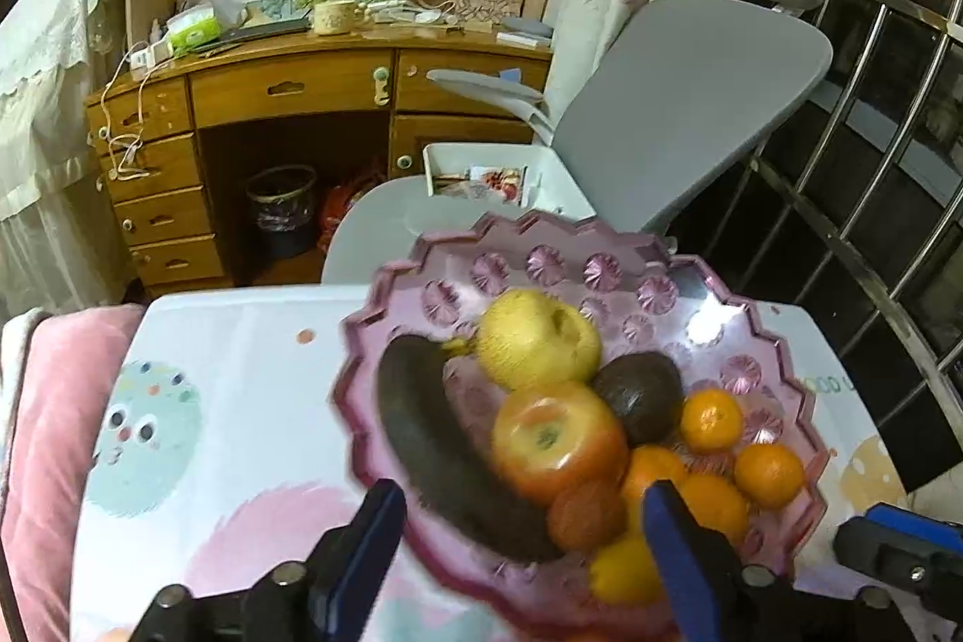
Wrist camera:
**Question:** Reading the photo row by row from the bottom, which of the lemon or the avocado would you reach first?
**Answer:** the lemon

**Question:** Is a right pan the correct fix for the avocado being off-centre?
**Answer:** yes

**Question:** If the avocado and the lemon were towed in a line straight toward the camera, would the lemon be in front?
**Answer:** yes

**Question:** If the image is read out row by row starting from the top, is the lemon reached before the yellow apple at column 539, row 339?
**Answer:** no

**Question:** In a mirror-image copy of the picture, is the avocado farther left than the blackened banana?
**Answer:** yes

